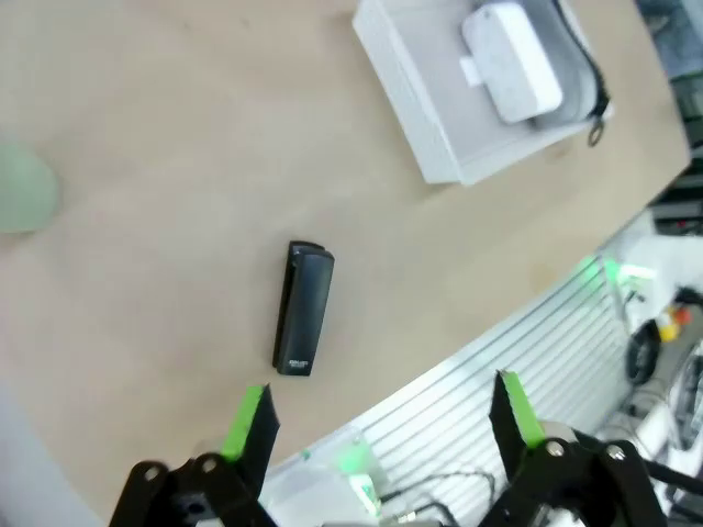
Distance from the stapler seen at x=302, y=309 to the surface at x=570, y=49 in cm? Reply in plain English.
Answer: The actual distance between the surface at x=570, y=49 and the stapler seen at x=302, y=309 is close to 40.8 centimeters.
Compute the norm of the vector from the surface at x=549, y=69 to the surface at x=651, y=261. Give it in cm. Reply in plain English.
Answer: The Euclidean distance from the surface at x=549, y=69 to the surface at x=651, y=261 measures 55.0 centimeters.
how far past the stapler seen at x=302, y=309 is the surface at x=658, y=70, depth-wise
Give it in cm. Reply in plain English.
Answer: Relative to the camera, the surface at x=658, y=70 is deeper than the stapler seen at x=302, y=309 by 28.4 centimeters.
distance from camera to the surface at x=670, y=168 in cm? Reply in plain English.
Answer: The surface at x=670, y=168 appears at a camera distance of 61.9 centimeters.
